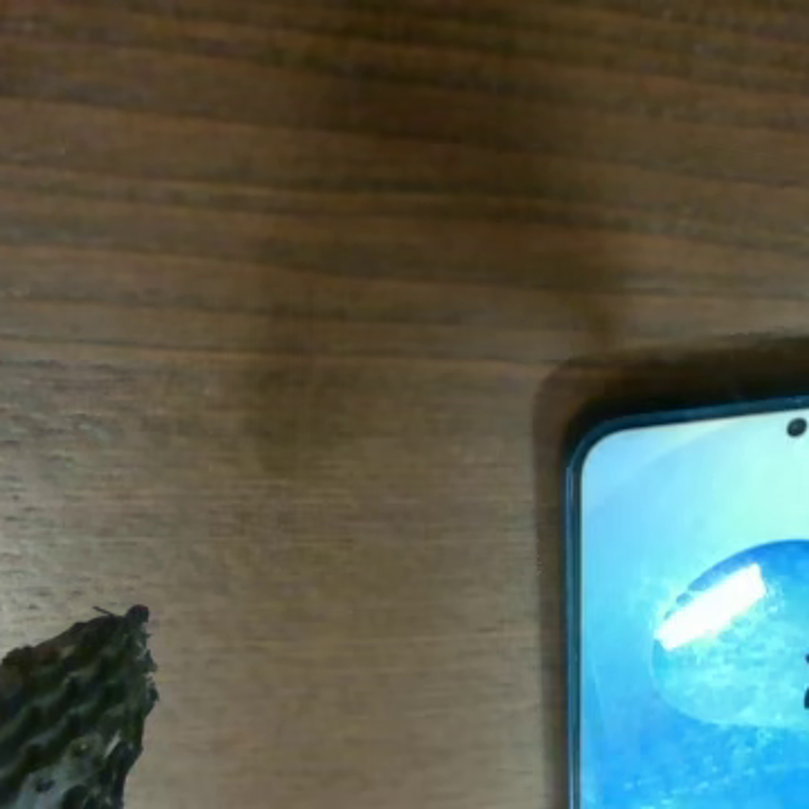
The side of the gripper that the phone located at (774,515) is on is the right.
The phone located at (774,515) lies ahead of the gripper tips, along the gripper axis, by 3.2 cm.
